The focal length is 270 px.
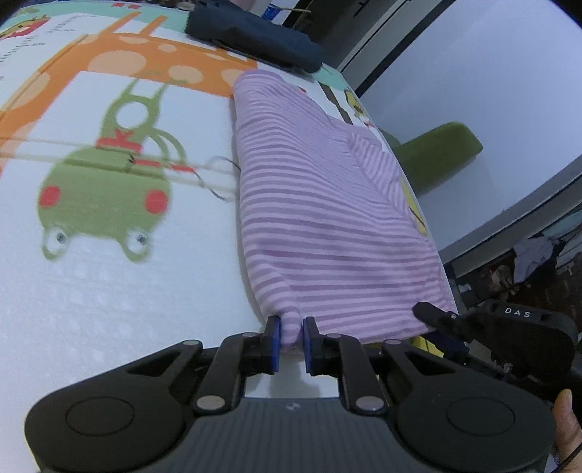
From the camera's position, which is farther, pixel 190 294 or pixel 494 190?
pixel 494 190

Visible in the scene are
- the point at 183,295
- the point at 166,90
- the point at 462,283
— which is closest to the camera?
the point at 183,295

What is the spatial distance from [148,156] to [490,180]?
150.5 cm

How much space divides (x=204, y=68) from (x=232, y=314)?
0.338 m

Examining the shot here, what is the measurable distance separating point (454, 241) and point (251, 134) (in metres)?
1.499

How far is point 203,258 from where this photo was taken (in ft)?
0.570

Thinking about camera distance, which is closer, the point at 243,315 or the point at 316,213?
the point at 243,315

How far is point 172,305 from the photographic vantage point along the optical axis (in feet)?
0.487

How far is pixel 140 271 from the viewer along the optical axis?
14.7 centimetres

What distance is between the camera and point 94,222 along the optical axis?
5.61 inches

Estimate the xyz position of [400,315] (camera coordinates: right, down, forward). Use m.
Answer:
(0.087, 0.047, 0.202)

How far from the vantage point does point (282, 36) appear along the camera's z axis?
16.73 inches

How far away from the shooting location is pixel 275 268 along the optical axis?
0.170 metres

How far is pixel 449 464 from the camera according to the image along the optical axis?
0.034 metres

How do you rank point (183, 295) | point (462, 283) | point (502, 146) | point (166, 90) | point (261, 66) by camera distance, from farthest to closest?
point (462, 283) > point (502, 146) > point (261, 66) > point (166, 90) > point (183, 295)

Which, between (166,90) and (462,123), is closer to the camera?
(166,90)

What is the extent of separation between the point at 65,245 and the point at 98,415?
0.428 feet

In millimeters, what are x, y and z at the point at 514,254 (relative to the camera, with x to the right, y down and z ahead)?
(2192, -17, 2001)

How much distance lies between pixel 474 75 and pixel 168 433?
5.738 feet

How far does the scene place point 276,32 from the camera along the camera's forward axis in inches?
16.69

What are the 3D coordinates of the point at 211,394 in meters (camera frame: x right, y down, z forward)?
(-0.021, 0.036, 0.062)

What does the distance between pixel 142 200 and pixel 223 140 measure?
108mm

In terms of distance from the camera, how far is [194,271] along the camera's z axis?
0.166 metres
